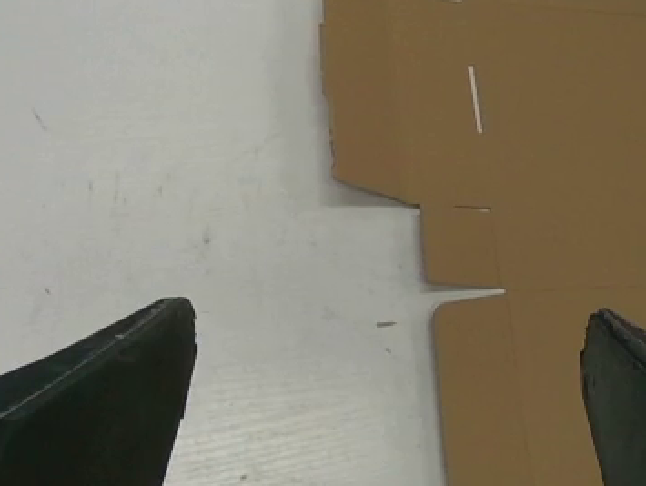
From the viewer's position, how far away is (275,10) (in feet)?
1.754

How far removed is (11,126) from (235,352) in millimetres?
204

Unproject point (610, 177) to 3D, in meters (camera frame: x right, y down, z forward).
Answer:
(0.215, -0.049, 0.514)

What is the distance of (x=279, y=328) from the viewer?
0.447 m

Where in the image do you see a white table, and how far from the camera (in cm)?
(106,122), 48.6 cm

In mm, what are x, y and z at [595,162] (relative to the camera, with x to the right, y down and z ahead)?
(205, -60, 518)

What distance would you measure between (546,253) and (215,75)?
26.2 cm

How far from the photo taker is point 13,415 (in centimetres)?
9.0

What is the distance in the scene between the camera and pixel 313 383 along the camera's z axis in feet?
1.433

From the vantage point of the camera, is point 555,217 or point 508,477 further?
point 555,217

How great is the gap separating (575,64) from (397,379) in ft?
0.964

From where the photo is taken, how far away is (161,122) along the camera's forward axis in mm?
490

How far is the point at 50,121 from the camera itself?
1.582ft

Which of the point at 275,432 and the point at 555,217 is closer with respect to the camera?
the point at 275,432

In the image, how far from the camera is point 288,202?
47.9cm

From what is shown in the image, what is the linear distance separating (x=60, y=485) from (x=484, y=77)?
488 mm

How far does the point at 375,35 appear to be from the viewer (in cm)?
52.5

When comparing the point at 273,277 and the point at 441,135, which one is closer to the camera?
the point at 273,277
